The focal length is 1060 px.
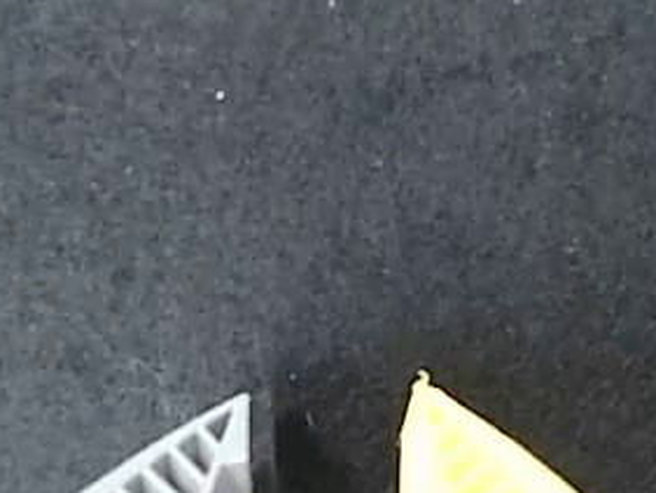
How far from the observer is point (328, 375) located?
0.124 m

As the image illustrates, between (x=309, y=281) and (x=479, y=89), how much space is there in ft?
0.095

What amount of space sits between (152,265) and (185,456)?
26 mm

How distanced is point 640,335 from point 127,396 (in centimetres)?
6.0

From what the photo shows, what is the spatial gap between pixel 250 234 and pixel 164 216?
0.010 m

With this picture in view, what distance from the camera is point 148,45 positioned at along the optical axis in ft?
0.403

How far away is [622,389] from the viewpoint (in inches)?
4.74

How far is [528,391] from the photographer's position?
0.121m

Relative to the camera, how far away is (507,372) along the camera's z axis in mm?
122

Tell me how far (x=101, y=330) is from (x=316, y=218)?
0.095ft

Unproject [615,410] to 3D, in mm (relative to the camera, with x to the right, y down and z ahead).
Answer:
(33, 19, 121)

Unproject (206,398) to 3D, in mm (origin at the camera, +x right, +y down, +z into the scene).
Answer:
(-14, 18, 125)

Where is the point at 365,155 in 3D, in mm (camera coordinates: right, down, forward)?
(4, -10, 121)

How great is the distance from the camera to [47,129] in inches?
4.91

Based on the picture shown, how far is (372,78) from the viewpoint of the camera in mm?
121

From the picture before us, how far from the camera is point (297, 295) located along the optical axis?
0.123m

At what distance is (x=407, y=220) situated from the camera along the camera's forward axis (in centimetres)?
12.1

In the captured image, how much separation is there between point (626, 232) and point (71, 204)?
0.064 m
